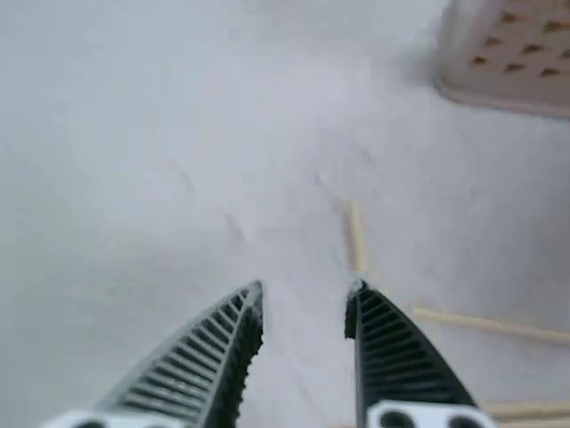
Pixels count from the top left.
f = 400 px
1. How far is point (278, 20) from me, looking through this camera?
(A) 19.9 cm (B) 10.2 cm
(A)
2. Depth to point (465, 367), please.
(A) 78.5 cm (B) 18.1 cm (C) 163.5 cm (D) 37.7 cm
(B)
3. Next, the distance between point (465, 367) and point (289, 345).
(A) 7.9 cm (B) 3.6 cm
(A)
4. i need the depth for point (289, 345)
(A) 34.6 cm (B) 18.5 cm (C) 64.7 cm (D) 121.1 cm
(B)
